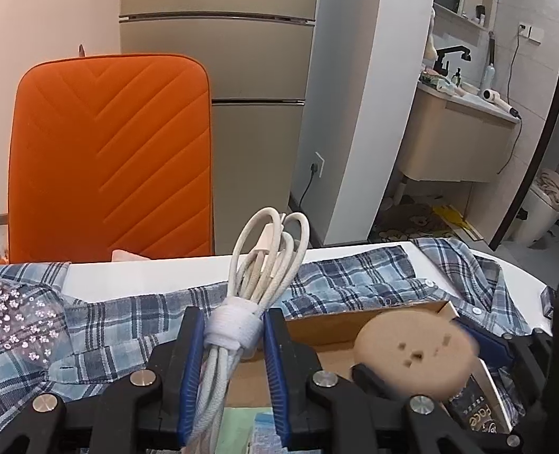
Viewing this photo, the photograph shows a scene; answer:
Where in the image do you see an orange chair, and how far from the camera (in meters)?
(112, 156), 0.436 meters

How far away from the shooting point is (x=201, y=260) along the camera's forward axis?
0.340m

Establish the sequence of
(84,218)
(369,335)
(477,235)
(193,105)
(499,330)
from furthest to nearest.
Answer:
(477,235) → (84,218) → (193,105) → (499,330) → (369,335)

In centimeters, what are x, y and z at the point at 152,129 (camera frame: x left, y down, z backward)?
(17.7, -14.0, -42.1)

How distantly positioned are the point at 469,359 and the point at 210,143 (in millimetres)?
403

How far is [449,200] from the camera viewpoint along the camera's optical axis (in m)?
2.101

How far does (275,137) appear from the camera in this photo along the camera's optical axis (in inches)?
38.05

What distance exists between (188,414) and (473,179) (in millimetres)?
1827

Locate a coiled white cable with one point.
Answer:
[264,261]

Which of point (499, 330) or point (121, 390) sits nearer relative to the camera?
point (121, 390)

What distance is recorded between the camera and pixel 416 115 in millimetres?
1225

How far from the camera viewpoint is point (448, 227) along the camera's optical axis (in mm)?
1897

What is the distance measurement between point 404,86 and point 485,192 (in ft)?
3.819

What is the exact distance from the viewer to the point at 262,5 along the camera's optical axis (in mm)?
701

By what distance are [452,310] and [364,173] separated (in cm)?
105.0

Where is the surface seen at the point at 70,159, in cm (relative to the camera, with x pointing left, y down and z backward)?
(32.5, -11.0, -42.7)

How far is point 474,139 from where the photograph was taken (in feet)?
4.316

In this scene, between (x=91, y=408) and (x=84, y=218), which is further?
(x=84, y=218)

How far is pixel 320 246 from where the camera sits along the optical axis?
58.45 inches
